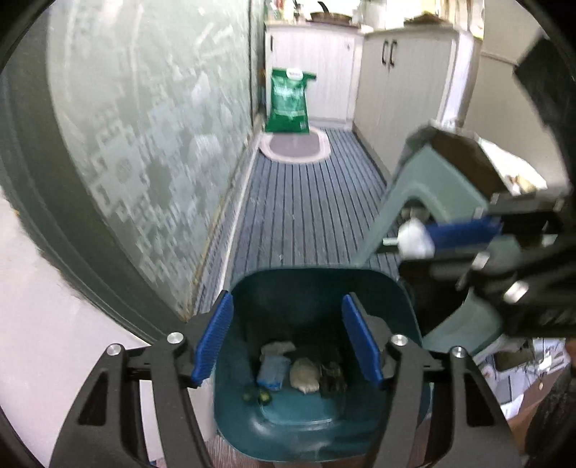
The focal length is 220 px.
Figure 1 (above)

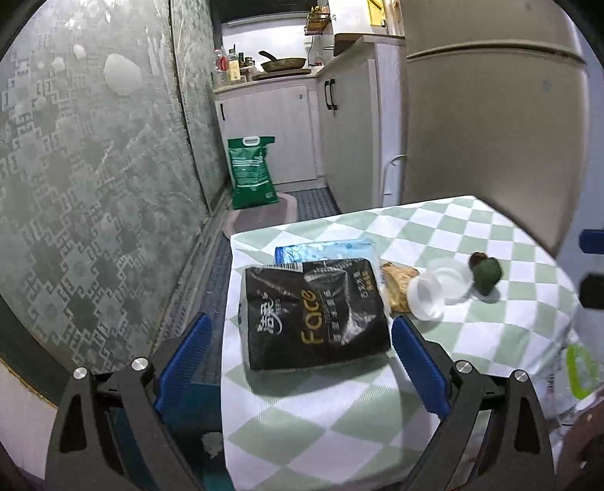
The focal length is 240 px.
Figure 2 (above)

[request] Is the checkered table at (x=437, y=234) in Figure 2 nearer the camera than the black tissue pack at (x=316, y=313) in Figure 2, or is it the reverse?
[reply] That's the black tissue pack.
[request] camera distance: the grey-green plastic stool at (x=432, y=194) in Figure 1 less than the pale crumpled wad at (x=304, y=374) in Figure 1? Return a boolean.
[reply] true
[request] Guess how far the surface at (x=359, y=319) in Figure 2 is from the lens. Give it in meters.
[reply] Close to 0.11 meters.
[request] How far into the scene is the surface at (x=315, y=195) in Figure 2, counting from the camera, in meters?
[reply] Approximately 1.41 meters.
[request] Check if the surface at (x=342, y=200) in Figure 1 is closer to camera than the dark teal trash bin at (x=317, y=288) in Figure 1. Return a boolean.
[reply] false
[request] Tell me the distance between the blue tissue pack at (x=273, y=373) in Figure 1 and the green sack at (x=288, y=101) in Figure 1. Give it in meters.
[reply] Roughly 1.30 meters in a straight line.
